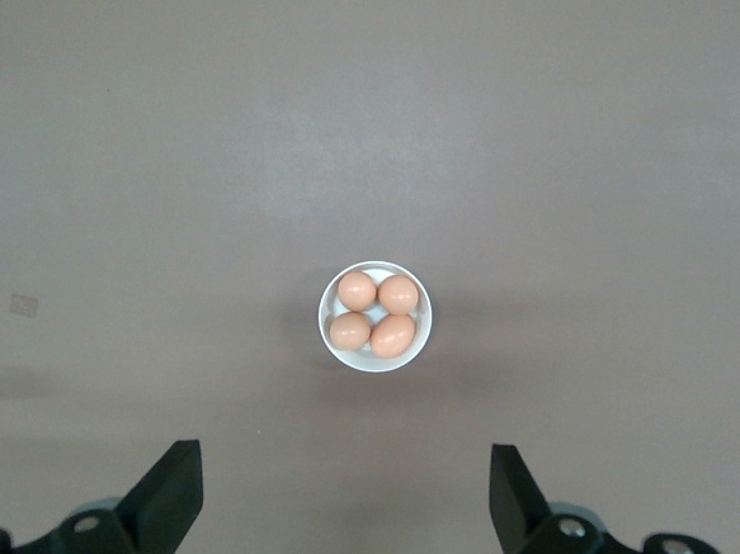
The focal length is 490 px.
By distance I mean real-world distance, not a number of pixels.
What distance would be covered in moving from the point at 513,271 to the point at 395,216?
150mm

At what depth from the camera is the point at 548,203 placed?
0.55 metres

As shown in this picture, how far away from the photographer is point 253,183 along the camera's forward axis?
1.807ft

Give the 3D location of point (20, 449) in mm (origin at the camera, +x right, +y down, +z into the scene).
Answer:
(-413, 205, 588)

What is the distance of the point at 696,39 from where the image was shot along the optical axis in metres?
0.53

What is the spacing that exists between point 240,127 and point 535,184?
1.099ft

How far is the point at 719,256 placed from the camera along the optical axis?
0.56 metres

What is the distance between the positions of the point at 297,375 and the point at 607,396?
14.54 inches

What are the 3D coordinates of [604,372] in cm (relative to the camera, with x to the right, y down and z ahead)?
(27.9, 11.3, 57.4)

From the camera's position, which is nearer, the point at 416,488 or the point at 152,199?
the point at 152,199

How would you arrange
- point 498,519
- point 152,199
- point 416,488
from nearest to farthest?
point 498,519 < point 152,199 < point 416,488

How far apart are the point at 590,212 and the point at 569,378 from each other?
19.7 centimetres

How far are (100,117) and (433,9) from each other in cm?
38.3

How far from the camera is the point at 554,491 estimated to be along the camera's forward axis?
59.2cm

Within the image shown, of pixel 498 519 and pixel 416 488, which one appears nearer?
pixel 498 519

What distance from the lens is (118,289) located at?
0.57 meters

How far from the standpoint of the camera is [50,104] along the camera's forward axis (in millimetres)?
542

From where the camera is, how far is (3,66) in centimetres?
53.8

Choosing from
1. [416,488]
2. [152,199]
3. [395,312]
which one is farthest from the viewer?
[416,488]

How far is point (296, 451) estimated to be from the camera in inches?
23.13

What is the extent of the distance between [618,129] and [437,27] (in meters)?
0.23

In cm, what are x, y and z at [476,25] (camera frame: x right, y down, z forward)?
(11.7, -27.5, 53.0)

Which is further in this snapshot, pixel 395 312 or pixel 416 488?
pixel 416 488
